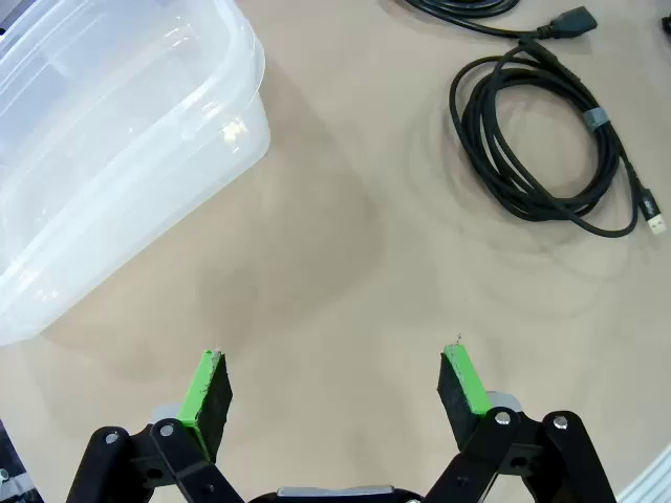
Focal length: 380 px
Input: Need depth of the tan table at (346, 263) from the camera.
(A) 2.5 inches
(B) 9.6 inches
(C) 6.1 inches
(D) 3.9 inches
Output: (B) 9.6 inches
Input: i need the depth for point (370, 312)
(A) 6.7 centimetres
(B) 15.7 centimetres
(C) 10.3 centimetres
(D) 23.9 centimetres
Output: (D) 23.9 centimetres
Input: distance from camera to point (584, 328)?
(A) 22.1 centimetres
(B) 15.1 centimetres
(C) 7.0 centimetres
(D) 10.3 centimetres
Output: (A) 22.1 centimetres
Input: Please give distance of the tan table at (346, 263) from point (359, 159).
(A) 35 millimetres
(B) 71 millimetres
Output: (B) 71 millimetres
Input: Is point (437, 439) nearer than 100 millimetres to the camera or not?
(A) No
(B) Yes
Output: (A) No
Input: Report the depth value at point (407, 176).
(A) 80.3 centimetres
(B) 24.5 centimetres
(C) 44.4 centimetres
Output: (B) 24.5 centimetres
